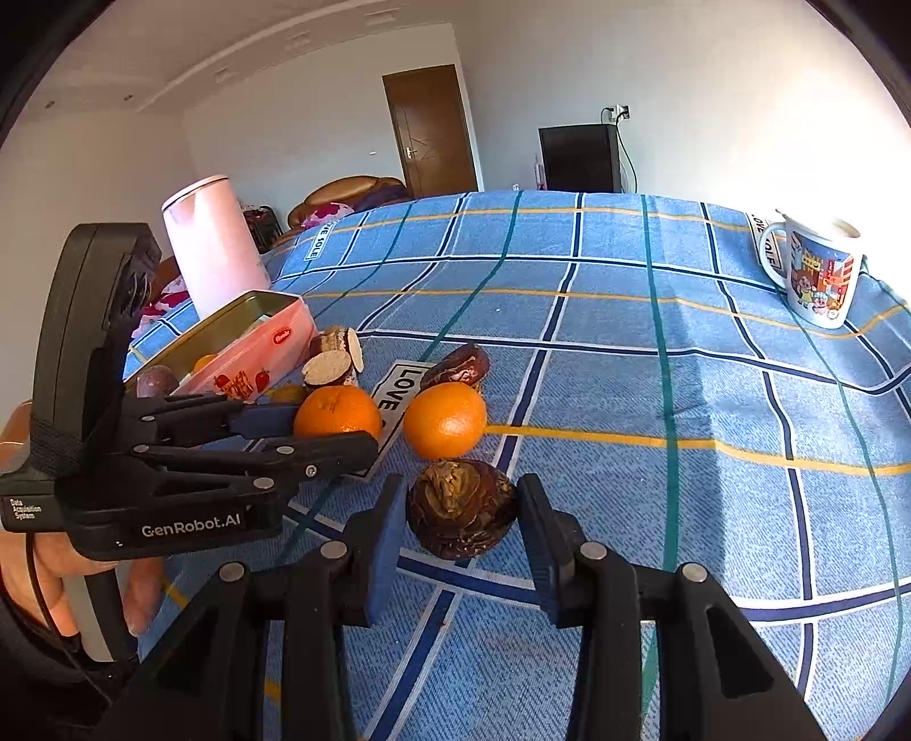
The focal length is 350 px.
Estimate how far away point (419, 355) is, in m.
0.240
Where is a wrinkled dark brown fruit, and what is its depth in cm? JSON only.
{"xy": [463, 505], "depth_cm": 10.5}
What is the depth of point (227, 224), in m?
0.382
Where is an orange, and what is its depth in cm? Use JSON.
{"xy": [447, 418], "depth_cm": 15.2}
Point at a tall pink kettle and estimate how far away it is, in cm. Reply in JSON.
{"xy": [213, 245], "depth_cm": 37.8}
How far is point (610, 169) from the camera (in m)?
1.192
